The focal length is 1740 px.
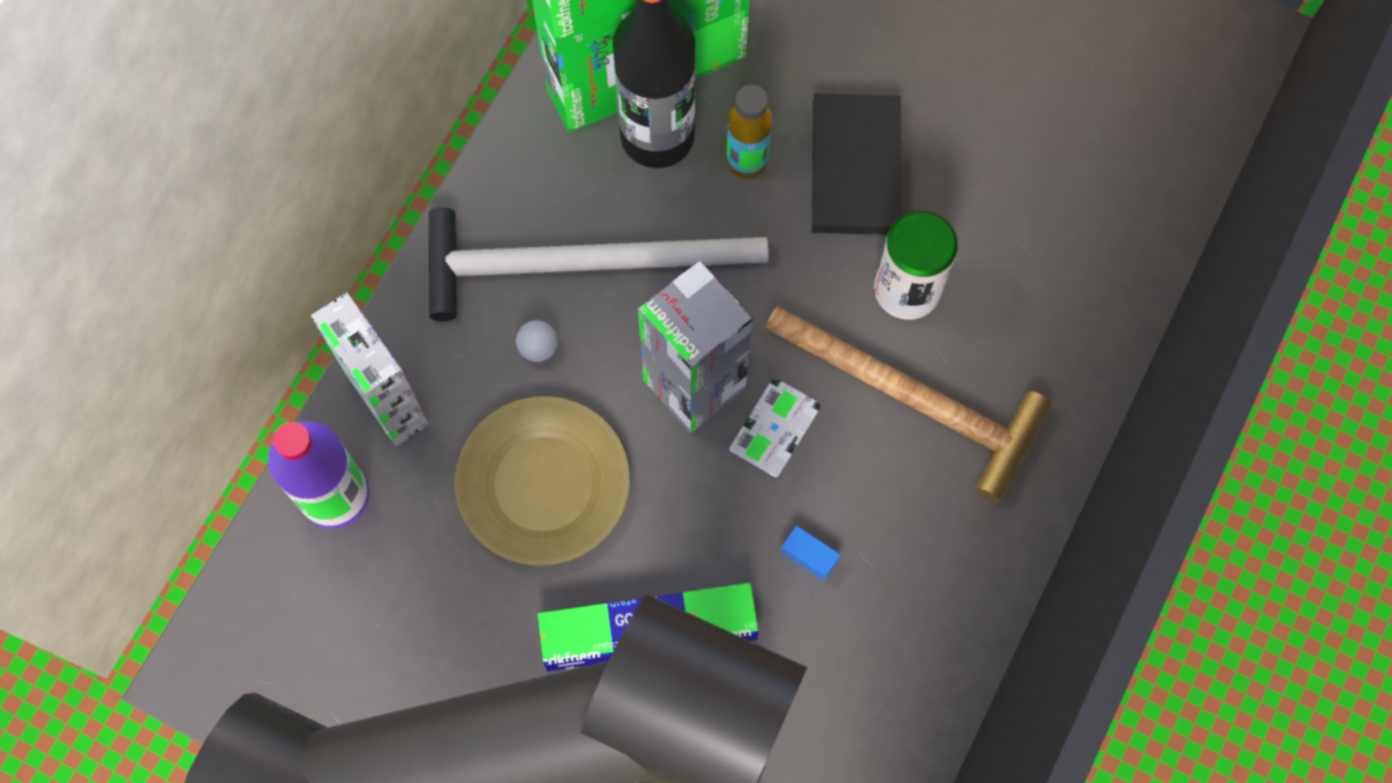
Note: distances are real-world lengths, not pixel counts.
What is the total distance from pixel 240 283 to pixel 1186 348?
126.6 cm

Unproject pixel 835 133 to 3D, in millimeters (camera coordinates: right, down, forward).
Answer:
(140, -259, 1743)

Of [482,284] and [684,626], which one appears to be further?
[482,284]

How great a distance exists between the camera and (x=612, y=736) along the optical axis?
1.01m

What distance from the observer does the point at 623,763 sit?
1026mm

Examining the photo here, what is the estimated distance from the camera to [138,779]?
2383 millimetres

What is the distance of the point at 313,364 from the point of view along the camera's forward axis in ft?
8.42

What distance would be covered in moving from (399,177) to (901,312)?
3.679 ft

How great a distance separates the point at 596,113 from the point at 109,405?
0.72 m

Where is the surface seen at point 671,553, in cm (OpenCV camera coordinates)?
(-2.3, 15.3, 163.3)

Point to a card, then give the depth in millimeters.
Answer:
(775, 427), 1671 millimeters

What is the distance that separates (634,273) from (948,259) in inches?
12.49

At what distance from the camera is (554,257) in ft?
5.57

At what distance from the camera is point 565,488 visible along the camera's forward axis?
164.8cm

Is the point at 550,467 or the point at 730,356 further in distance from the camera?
the point at 550,467

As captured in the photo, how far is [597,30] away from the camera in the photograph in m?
1.60

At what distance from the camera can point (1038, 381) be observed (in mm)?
1687

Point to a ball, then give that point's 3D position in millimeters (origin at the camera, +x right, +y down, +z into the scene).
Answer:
(537, 341), at (-151, -48, 1657)

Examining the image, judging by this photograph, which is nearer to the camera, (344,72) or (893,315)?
(893,315)
